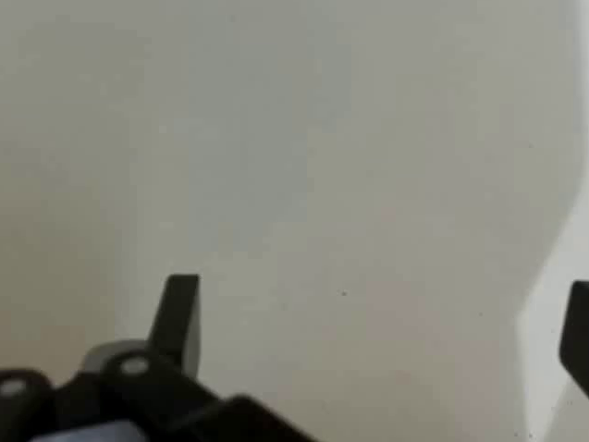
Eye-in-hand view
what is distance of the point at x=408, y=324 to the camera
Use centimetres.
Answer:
Looks like 33.9 cm.
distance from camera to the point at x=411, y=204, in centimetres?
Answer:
Depth: 32.7 cm.
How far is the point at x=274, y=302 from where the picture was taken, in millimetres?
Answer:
That's 332 mm.
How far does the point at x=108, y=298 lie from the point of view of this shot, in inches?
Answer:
Around 12.8 in.
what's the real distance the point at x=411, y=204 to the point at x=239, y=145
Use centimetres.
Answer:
My estimate is 8.7 cm.
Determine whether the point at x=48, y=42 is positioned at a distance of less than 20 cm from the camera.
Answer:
nope
